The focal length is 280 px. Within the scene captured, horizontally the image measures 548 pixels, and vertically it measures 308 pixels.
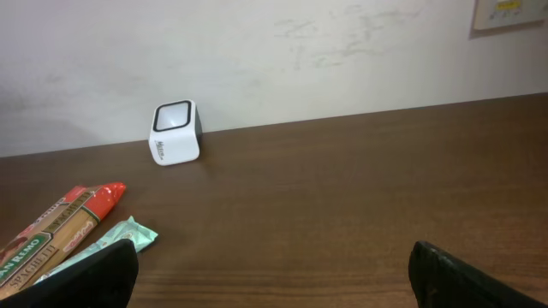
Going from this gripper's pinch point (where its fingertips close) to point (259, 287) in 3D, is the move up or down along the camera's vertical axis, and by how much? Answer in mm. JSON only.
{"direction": "down", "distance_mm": 101}

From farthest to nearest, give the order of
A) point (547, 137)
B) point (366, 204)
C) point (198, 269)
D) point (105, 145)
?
1. point (105, 145)
2. point (547, 137)
3. point (366, 204)
4. point (198, 269)

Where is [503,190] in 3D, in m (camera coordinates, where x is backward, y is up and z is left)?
(-0.341, -0.046, -0.288)

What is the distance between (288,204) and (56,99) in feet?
2.047

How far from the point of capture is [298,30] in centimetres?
54.6

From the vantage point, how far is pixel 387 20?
0.527 metres

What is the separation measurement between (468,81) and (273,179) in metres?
0.462

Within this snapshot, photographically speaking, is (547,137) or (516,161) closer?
(516,161)

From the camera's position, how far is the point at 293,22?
0.540 meters

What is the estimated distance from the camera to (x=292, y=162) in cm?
47.9

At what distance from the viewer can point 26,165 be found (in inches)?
26.22

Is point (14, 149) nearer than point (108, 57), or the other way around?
point (108, 57)

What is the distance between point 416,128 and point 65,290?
557 mm

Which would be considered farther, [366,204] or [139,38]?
[139,38]

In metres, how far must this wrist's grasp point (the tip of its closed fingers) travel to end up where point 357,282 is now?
0.211

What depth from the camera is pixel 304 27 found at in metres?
0.542

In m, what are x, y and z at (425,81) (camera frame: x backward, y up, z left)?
(-0.574, 0.148, -0.319)

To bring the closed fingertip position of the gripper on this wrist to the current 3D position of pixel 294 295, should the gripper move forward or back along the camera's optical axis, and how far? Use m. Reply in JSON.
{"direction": "forward", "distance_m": 0.171}

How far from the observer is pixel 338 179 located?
1.370 ft

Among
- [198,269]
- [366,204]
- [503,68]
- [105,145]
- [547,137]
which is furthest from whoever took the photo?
[105,145]

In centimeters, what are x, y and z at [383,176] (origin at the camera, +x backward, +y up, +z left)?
(-40.6, -3.5, -16.3)

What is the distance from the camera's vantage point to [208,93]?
61.9 centimetres

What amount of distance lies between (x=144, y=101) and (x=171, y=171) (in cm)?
21.8

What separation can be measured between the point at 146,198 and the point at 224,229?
6.82 inches

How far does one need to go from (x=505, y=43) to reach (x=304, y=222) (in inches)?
21.22

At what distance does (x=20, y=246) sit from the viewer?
0.337 metres

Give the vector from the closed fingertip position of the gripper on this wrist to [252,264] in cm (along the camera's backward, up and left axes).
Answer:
(-21.2, -8.9, 2.1)
